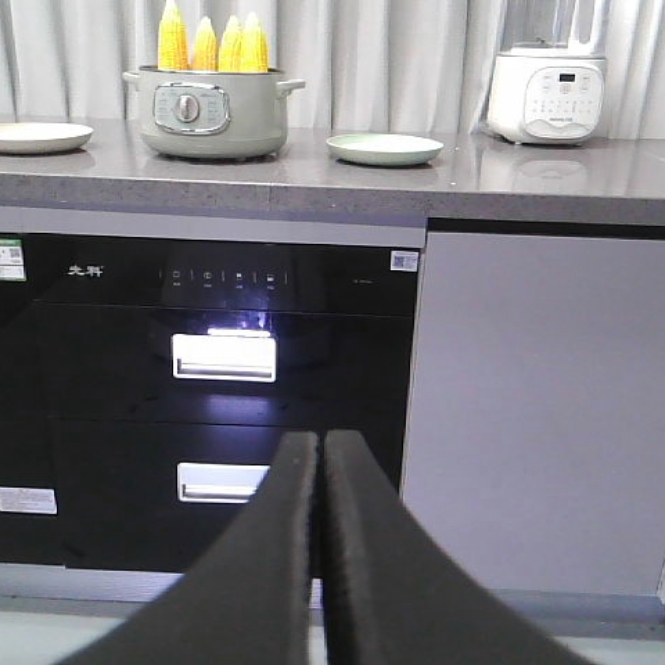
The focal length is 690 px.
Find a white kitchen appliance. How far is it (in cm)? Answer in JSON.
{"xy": [547, 89], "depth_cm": 130.8}
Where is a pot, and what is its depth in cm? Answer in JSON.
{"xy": [196, 114], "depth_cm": 103.8}
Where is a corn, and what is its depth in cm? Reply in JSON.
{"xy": [172, 28], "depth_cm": 113.4}
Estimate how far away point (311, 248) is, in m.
1.040
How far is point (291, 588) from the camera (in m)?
0.072
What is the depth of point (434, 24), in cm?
151.2
